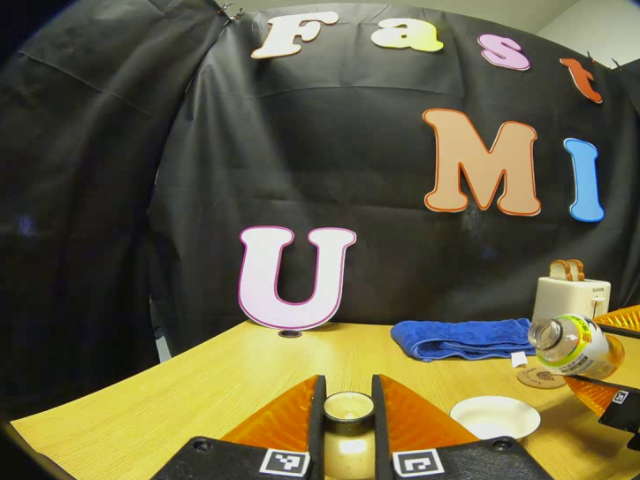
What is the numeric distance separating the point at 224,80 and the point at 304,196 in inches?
21.83

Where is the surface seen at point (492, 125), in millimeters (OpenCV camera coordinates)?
(481, -384, 639)

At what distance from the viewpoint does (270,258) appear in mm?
735

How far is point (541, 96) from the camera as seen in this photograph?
0.620 m

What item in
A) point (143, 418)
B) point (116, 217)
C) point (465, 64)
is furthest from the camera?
point (465, 64)

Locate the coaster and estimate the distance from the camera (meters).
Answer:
(540, 378), 0.279 meters

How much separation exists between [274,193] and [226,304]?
1.197 feet

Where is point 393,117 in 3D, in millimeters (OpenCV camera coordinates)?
(191, -382, 685)

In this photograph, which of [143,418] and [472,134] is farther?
[472,134]

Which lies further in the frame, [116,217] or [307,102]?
[307,102]

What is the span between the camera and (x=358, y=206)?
720 mm

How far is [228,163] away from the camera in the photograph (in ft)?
2.473

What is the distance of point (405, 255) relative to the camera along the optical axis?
68.9 cm

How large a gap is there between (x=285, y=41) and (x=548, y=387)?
50.60 inches

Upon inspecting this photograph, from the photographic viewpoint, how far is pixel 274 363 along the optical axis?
42.0cm

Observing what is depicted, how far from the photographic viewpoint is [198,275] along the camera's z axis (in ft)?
2.211

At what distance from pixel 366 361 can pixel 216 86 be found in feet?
3.179

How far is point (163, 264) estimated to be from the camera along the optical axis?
658 mm
